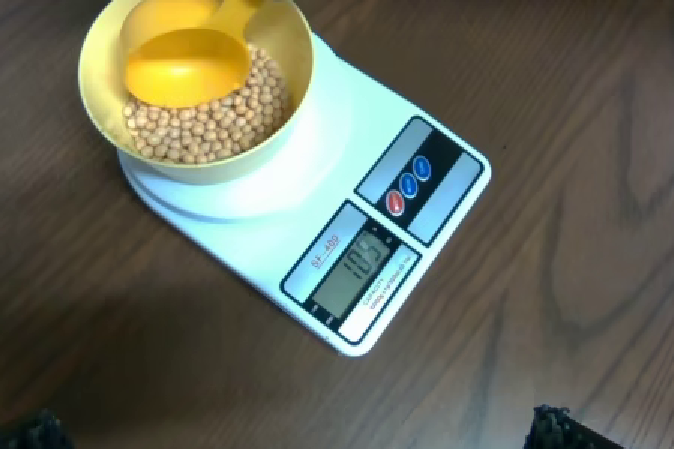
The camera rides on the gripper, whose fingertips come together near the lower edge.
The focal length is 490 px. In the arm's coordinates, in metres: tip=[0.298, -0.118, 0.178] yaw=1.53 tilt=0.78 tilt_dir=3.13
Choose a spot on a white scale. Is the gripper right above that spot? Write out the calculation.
White scale: pixel (329, 227)
Going straight down, the gripper lands at: (305, 437)
Gap right in the picture ≈ 0.012 m
Gap up in the picture ≈ 0.116 m
Picture right, in the arm's axes = (cos(yaw), sin(yaw)) = (cos(1.53), sin(1.53)) = (0.041, 0.999)
Picture up, in the arm's axes = (-sin(yaw), cos(yaw)) = (-0.999, 0.041)
Move = gap right × picture right + gap up × picture up = 0.012 × (0.041, 0.999) + 0.116 × (-0.999, 0.041) = (-0.115, 0.017) m
Target = tip + move = (0.298, -0.118) + (-0.115, 0.017) = (0.183, -0.101) m
Distance to move = √((-0.115)² + 0.017²) = 0.116 m
Lined up (within 0.02 m)? 0.116 ≥ 0.02, so no
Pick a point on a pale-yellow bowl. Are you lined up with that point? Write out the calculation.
Pale-yellow bowl: pixel (278, 30)
Going straight down, the gripper lands at: (305, 437)
Gap right in the picture ≈ -0.017 m
Gap up in the picture ≈ 0.210 m
Picture right, in the arm's axes = (cos(yaw), sin(yaw)) = (cos(1.53), sin(1.53)) = (0.041, 0.999)
Picture up, in the arm's axes = (-sin(yaw), cos(yaw)) = (-0.999, 0.041)
Move = gap right × picture right + gap up × picture up = -0.017 × (0.041, 0.999) + 0.210 × (-0.999, 0.041) = (-0.210, -0.008) m
Target = tip + move = (0.298, -0.118) + (-0.210, -0.008) = (0.088, -0.126) m
Distance to move = √((-0.210)² + (-0.008)²) = 0.210 m
Lined up (within 0.02 m)? 0.210 ≥ 0.02, so no
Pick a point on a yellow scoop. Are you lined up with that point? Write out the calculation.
Yellow scoop: pixel (182, 35)
Going straight down, the gripper lands at: (305, 437)
Gap right in the picture ≈ -0.066 m
Gap up in the picture ≈ 0.199 m
Picture right, in the arm's axes = (cos(yaw), sin(yaw)) = (cos(1.53), sin(1.53)) = (0.041, 0.999)
Picture up, in the arm's axes = (-sin(yaw), cos(yaw)) = (-0.999, 0.041)
Move = gap right × picture right + gap up × picture up = -0.066 × (0.041, 0.999) + 0.199 × (-0.999, 0.041) = (-0.202, -0.058) m
Target = tip + move = (0.298, -0.118) + (-0.202, -0.058) = (0.096, -0.176) m
Distance to move = √((-0.202)² + (-0.058)²) = 0.210 m
Lined up (within 0.02 m)? 0.210 ≥ 0.02, so no
